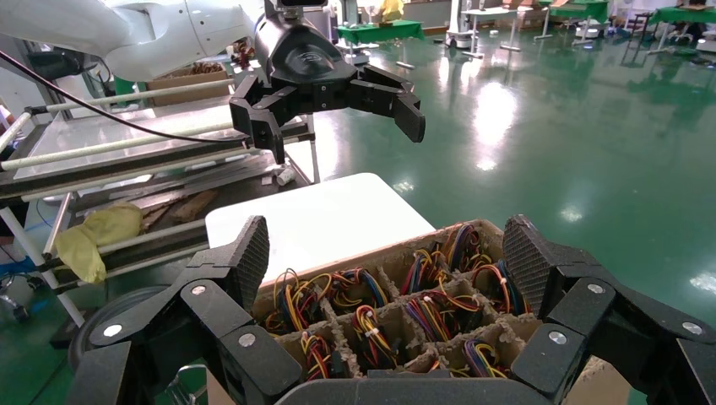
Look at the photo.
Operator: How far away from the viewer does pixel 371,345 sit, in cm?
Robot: 40.7 centimeters
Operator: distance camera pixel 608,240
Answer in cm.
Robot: 191.4 centimeters
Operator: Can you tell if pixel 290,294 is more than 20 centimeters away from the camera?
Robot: Yes
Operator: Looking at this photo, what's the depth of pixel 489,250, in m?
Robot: 0.553 meters
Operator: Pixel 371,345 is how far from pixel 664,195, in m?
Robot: 2.587 meters
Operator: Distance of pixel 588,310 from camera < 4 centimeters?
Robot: No
